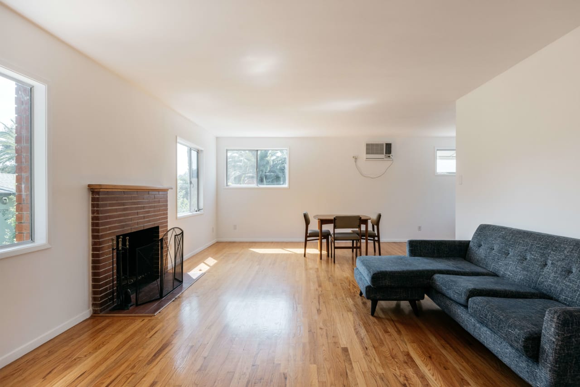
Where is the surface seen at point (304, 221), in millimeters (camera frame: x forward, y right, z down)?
(7238, 331, 645)

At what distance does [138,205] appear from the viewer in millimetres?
3652

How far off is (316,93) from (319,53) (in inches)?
46.5

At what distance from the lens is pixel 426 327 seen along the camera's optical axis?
2.75 metres

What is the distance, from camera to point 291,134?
6996mm

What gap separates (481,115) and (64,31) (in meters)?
4.22

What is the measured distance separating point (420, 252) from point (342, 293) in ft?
3.23

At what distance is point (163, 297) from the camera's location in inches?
135

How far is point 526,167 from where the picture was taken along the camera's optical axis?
116 inches

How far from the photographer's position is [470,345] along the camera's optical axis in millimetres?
2408

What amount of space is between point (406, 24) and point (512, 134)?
1.71 meters

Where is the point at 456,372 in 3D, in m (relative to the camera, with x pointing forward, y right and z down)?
(2.03, 1.08, 1.16)

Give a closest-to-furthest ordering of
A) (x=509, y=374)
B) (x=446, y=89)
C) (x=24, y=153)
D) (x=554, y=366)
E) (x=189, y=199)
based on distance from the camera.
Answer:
1. (x=554, y=366)
2. (x=509, y=374)
3. (x=24, y=153)
4. (x=446, y=89)
5. (x=189, y=199)

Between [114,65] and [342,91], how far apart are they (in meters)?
2.54

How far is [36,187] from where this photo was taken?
2.42m

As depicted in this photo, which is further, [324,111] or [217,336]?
[324,111]

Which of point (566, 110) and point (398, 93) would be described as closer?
point (566, 110)

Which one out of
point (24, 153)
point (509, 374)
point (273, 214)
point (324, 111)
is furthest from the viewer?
point (273, 214)

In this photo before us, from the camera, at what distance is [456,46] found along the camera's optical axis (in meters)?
2.69

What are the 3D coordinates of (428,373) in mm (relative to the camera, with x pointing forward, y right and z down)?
(2021, 898, 1165)

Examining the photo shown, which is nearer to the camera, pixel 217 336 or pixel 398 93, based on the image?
pixel 217 336

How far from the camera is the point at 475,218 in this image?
12.5 ft

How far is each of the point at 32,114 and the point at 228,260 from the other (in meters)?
3.54
